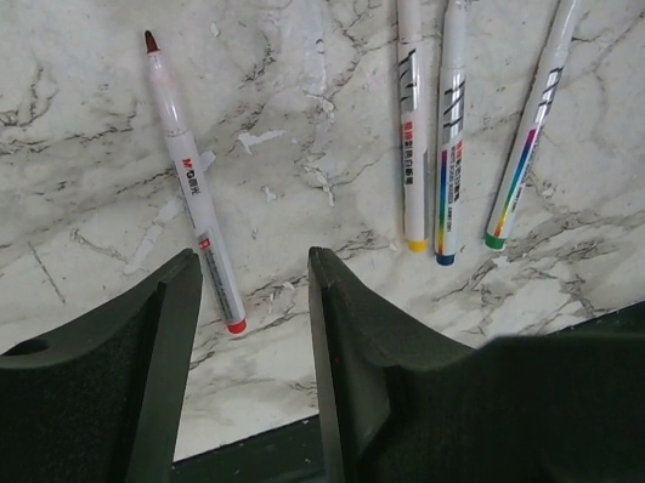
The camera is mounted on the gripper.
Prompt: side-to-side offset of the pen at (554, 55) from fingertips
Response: Right: 12.7 centimeters

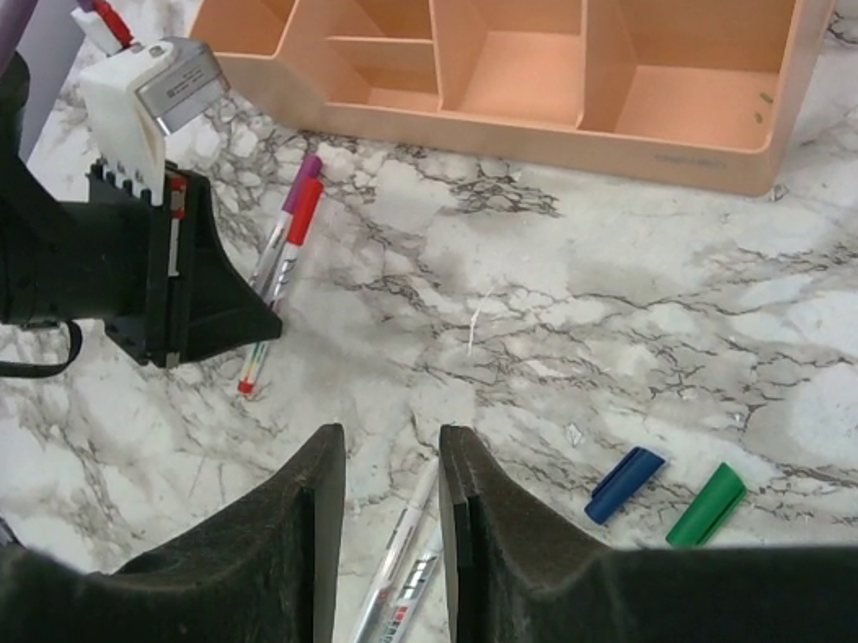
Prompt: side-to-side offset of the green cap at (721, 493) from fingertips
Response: Right: 13.2 centimeters

